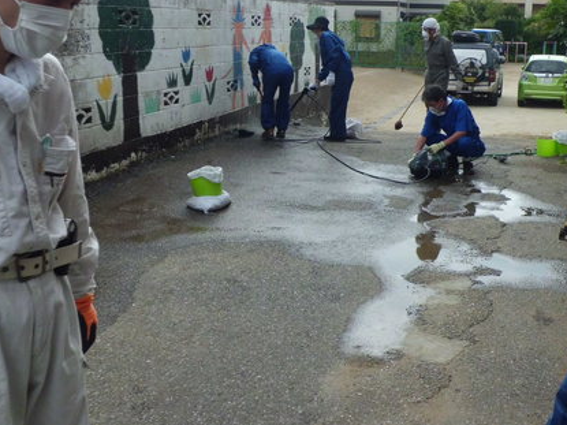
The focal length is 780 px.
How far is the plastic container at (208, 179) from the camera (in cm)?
734.8
